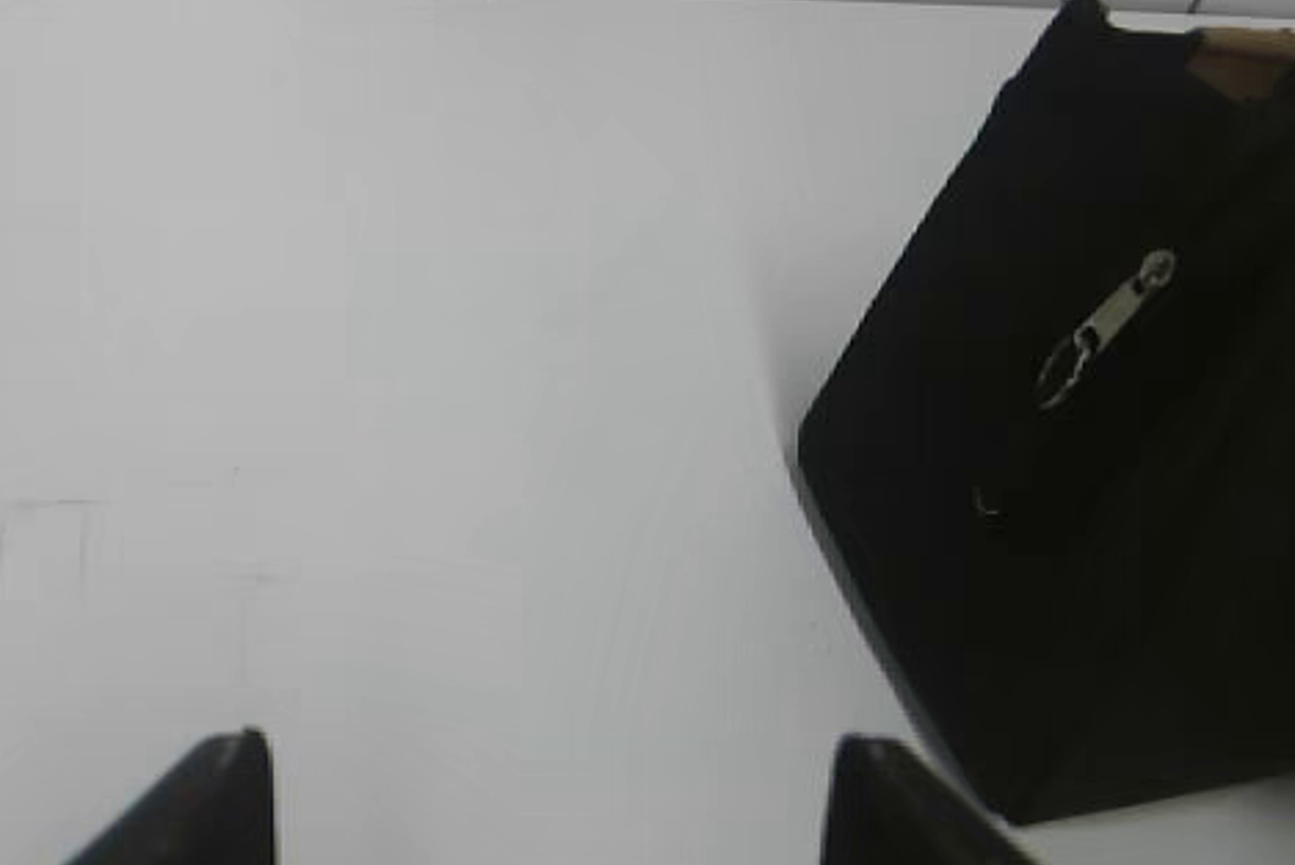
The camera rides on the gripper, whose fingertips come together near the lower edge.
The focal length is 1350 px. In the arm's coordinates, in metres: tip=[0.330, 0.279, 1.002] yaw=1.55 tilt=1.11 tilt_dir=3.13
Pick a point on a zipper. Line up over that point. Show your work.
Zipper: pixel (1114, 319)
Going straight down, the gripper lands: below the picture
Gap right in the picture ≈ 0.140 m
Gap up in the picture ≈ 0.196 m
Picture right, in the arm's axes = (cos(yaw), sin(yaw)) = (cos(1.55), sin(1.55)) = (0.021, 1.000)
Picture up, in the arm's axes = (-sin(yaw), cos(yaw)) = (-1.000, 0.021)
Move = gap right × picture right + gap up × picture up = 0.140 × (0.021, 1.000) + 0.196 × (-1.000, 0.021) = (-0.193, 0.144) m
New position = tip + move = (0.330, 0.279) + (-0.193, 0.144) = (0.137, 0.423) m
Length of the move = √((-0.193)² + 0.144²) = 0.241 m
Lined up before moving (within 0.02 m)? 0.241 ≥ 0.02, so no
